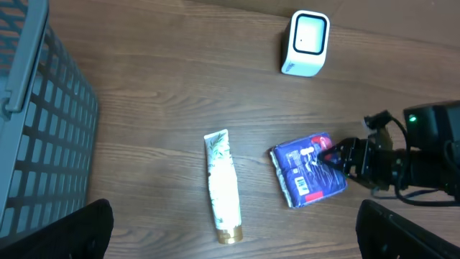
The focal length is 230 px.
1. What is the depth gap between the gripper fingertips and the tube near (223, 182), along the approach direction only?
286 millimeters
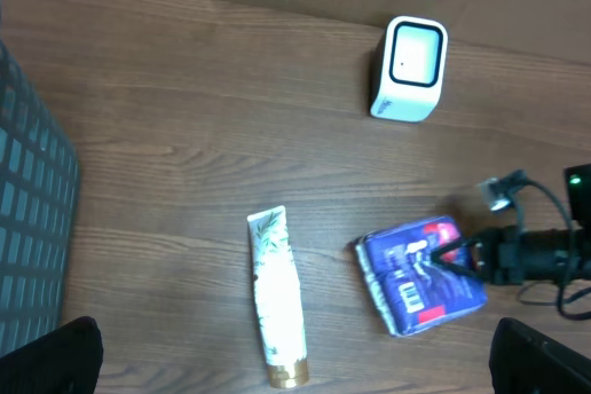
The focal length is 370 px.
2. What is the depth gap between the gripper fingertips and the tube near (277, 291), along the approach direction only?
284 millimeters
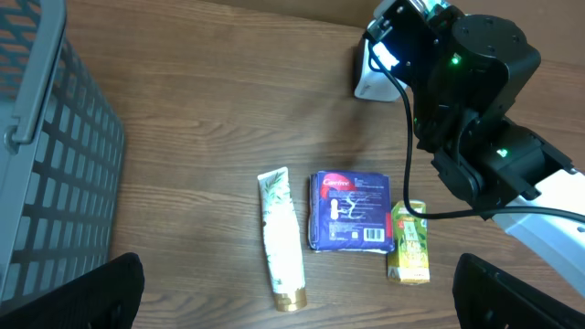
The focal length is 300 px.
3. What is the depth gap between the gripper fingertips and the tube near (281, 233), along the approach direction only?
284 millimeters
